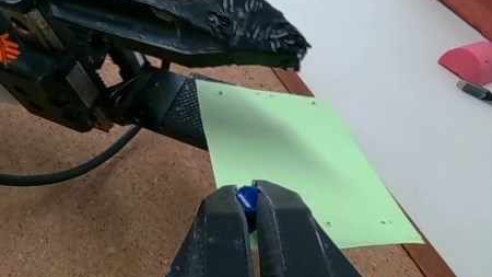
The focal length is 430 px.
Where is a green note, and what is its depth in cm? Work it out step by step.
Location: (297, 164)
Edge pixels: (200, 109), (400, 208)
Apparent size = sqrt((400 - 200)^2 + (208 - 109)^2) = 223 px
Real size: about 7.8 cm
Depth = focal length * real size / apparent size = 430 * 7.8 / 223 = 15.0 cm
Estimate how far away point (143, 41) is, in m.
0.125
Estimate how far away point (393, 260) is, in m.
0.243
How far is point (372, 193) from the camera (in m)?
0.137
